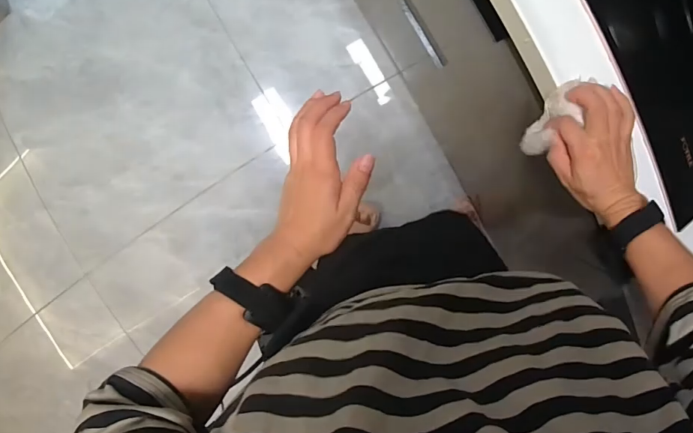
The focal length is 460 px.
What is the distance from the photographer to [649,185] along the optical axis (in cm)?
45.0

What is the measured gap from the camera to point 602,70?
0.424 m

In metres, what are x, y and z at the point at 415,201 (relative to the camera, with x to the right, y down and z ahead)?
(0.187, -0.040, 1.253)

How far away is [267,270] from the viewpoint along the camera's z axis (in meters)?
0.383

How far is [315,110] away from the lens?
0.396m

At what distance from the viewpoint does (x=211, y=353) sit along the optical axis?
34.0cm

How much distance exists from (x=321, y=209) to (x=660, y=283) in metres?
0.310

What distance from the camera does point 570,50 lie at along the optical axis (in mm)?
418

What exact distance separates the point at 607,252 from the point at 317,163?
0.312 metres

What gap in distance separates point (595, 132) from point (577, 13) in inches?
5.26

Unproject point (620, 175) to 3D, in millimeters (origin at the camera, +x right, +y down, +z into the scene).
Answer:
(273, -40, 402)

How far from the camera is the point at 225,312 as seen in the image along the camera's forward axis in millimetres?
362

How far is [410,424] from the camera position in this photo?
8.75 inches

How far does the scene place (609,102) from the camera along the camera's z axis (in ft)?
1.263

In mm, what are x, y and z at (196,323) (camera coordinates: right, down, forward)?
(-123, 87, 356)

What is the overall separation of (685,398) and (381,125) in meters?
1.050
